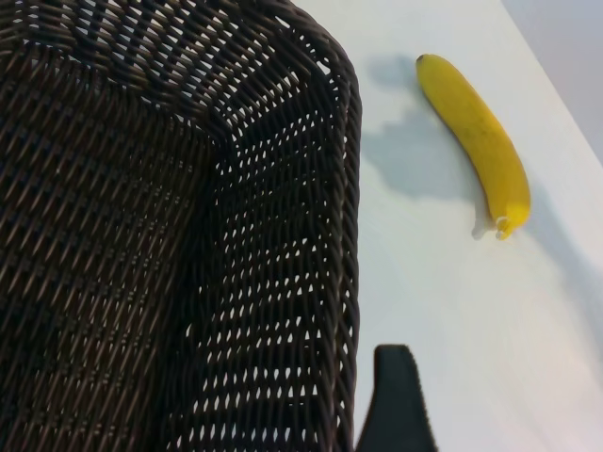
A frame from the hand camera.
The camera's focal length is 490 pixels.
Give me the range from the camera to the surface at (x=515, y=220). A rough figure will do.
0.45 metres
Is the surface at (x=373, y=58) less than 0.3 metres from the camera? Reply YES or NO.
NO
